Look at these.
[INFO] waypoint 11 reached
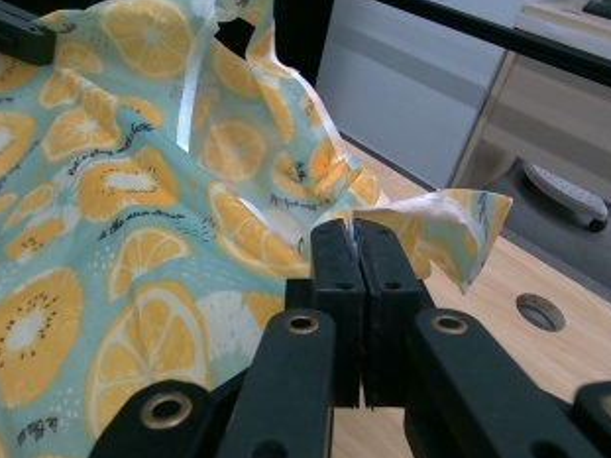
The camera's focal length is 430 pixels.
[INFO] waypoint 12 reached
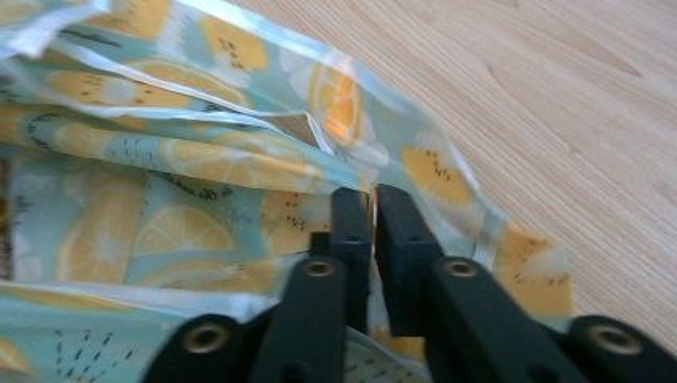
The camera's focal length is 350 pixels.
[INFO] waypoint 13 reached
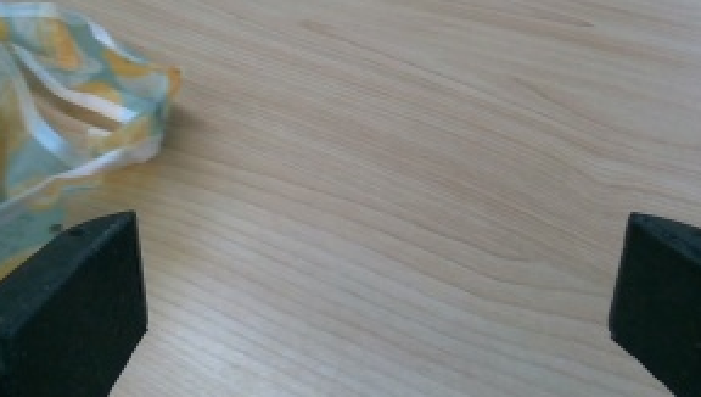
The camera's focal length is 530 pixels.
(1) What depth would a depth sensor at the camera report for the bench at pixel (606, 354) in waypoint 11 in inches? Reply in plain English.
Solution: The camera is 15.5 inches from the bench at pixel (606, 354) in waypoint 11.
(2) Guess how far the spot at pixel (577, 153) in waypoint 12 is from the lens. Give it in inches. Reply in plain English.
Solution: Looks like 6.0 inches.
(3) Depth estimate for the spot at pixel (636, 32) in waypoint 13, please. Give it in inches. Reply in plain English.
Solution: Maybe 10.7 inches.
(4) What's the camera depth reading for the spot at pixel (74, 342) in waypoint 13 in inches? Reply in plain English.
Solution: Depth: 2.8 inches.
